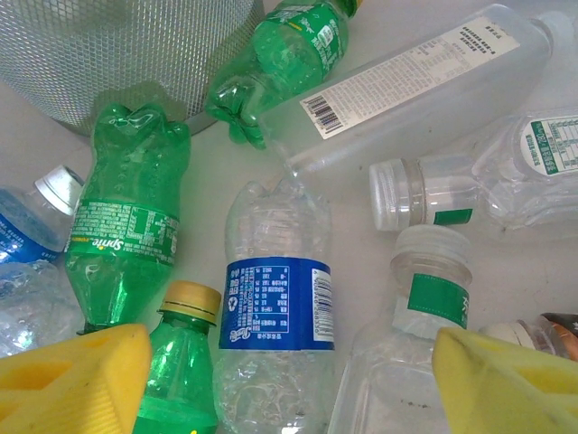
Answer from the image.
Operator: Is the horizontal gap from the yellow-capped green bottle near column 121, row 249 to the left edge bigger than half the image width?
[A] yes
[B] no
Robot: [B] no
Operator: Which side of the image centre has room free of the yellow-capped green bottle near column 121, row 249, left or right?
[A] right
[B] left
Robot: [A] right
